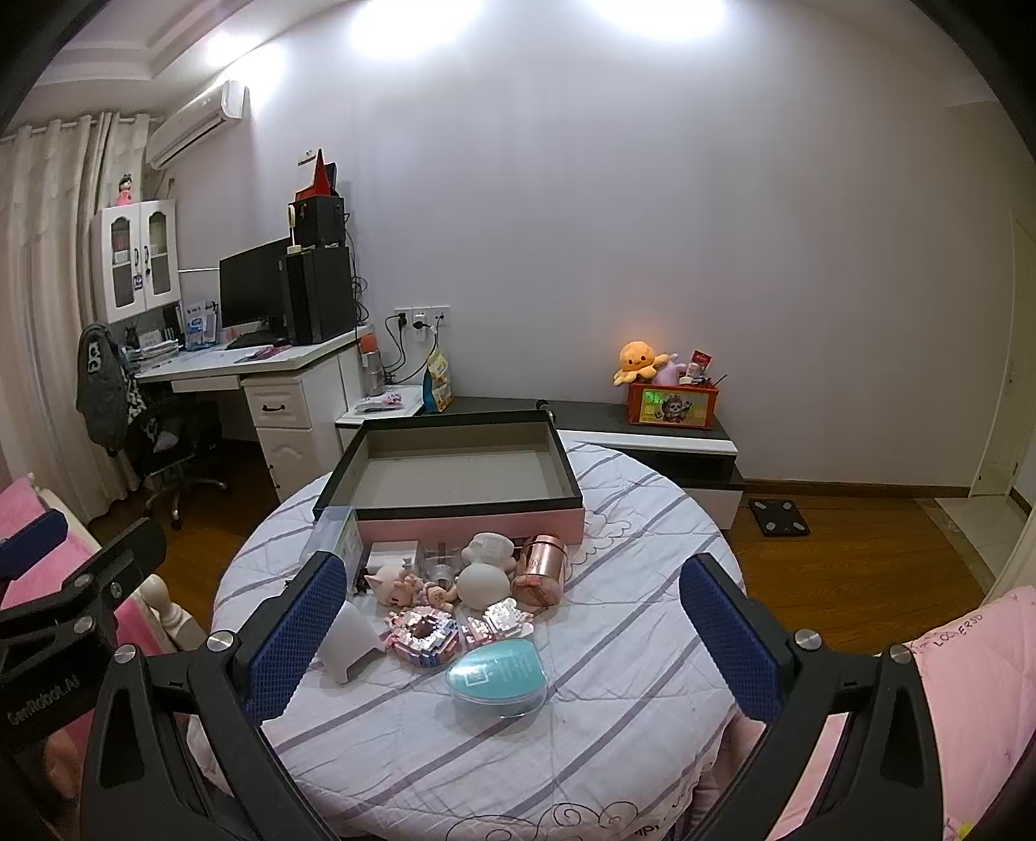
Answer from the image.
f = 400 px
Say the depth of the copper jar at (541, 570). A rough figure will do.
32 centimetres
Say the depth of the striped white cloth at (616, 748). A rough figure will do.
20 centimetres
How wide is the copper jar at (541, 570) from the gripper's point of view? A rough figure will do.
4 centimetres
